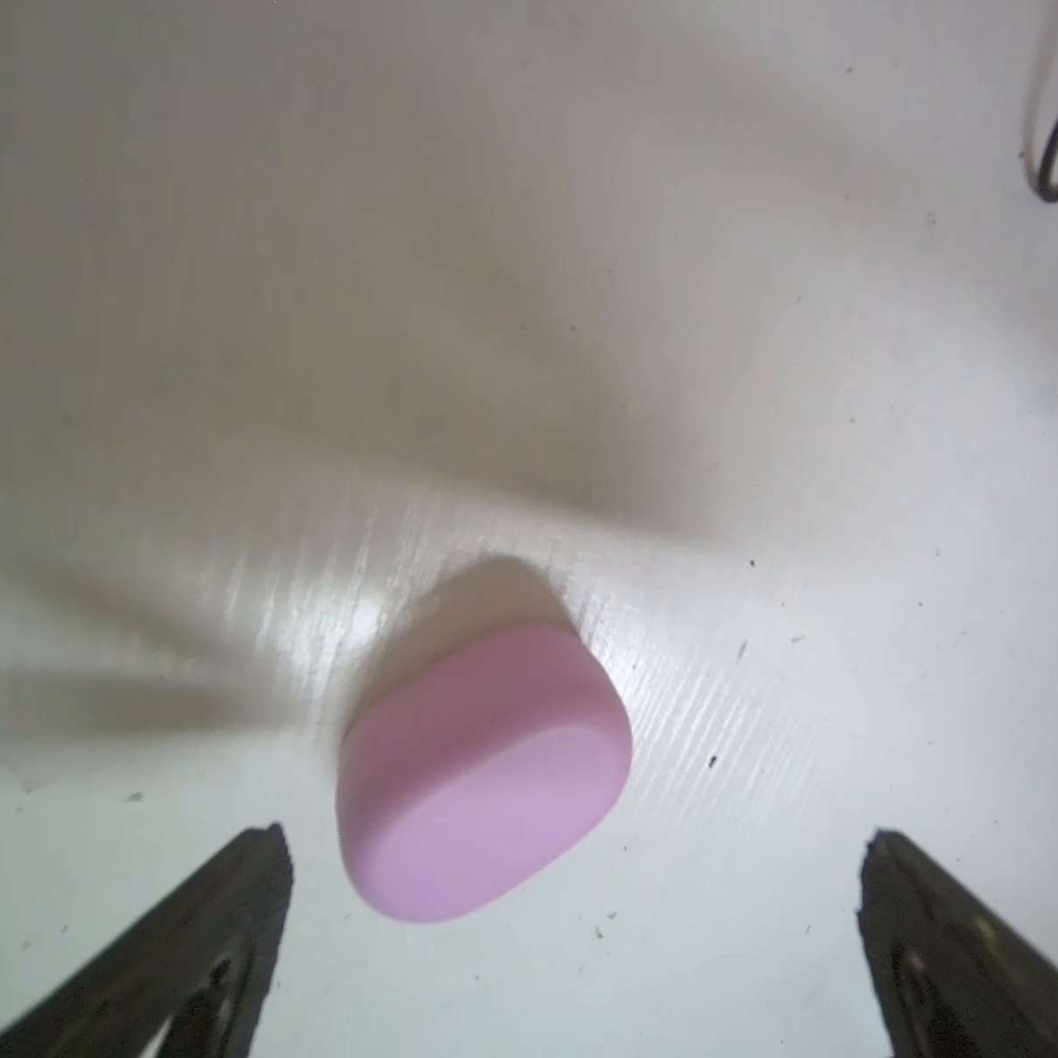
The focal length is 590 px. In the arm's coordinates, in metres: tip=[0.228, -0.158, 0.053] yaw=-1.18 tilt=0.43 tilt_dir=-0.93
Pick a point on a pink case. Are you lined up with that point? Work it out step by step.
Pink case: at (484, 762)
Spot straight below the gripper: (535, 783)
Gap right in the image ≈ -0.009 m
Gap up in the image ≈ 0.008 m
Image right, in the arm's axes = (cos(yaw), sin(yaw)) = (cos(-1.18), sin(-1.18)) = (0.381, -0.925)
Image up, in the arm's axes = (-sin(yaw), cos(yaw)) = (0.925, 0.381)
Move = gap right · image right + gap up · image up = -0.009 · (0.381, -0.925) + 0.008 · (0.925, 0.381) = (0.004, 0.011) m
Goal = tip + move = (0.228, -0.158) + (0.004, 0.011) = (0.232, -0.147) m
Length of the move = √(0.004² + 0.011²) = 0.012 m
Lined up (within 0.02 m)? 0.012 < 0.02, so yes
